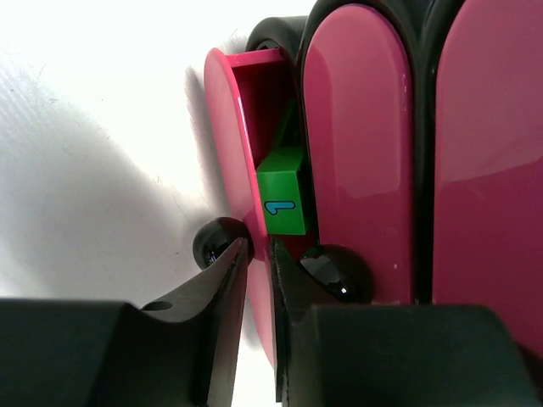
(1) Seen from the camera, which is farther off, the point at (219, 350) or the open drawer located at (227, 127)?
A. the open drawer located at (227, 127)
B. the point at (219, 350)
Solution: A. the open drawer located at (227, 127)
(2) Depth to the point at (157, 304), please.
A. 14.1 in
B. 30.3 in
C. 3.0 in
D. 6.5 in
Solution: C. 3.0 in
(3) the camera and the point at (353, 236) more than 3.3 in apart?
A. Yes
B. No
Solution: A. Yes
